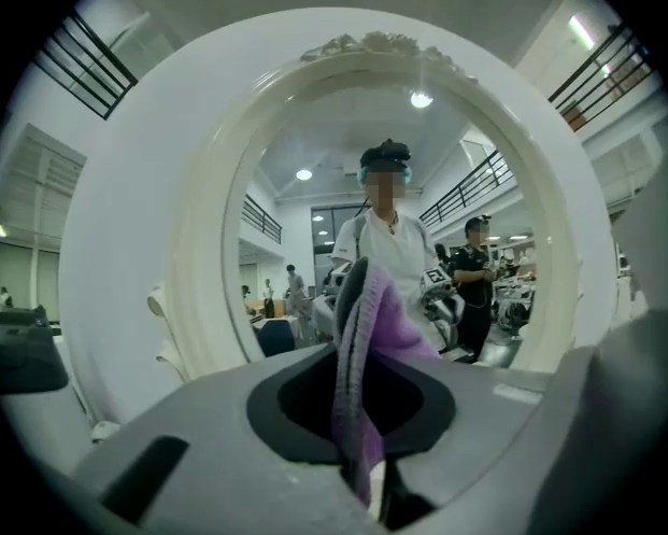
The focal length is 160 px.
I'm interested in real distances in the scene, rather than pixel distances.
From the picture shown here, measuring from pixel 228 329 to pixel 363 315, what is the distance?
5.00 inches

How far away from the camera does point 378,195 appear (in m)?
0.597

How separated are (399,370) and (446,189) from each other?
6.225m

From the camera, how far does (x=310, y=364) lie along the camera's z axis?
0.077 m

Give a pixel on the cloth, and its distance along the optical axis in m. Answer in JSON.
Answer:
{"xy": [364, 358], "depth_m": 0.087}

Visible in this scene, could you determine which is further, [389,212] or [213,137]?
[389,212]

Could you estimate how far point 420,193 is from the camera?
6.024 metres

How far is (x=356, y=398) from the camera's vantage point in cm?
7.8

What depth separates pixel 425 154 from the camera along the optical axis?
13.743ft

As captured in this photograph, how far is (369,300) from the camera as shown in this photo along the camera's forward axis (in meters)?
0.094

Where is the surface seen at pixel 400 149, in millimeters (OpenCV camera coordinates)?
(237, -427, 481)

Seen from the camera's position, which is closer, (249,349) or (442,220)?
(249,349)

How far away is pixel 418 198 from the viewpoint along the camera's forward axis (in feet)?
19.920

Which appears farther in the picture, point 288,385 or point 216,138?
point 216,138

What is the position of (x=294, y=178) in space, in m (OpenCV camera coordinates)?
(-1.382, -3.072, 5.114)

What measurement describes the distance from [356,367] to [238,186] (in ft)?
0.682

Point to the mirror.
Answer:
[208,261]

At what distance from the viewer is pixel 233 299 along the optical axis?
0.147 meters
